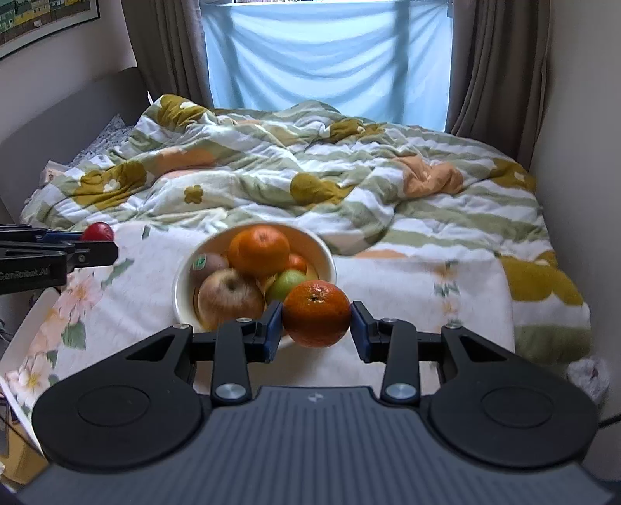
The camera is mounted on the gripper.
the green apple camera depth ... 29.2 centimetres
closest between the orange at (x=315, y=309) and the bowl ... the orange
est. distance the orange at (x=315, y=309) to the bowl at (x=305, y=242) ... 25.3 centimetres
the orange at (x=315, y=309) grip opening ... 3.1 centimetres
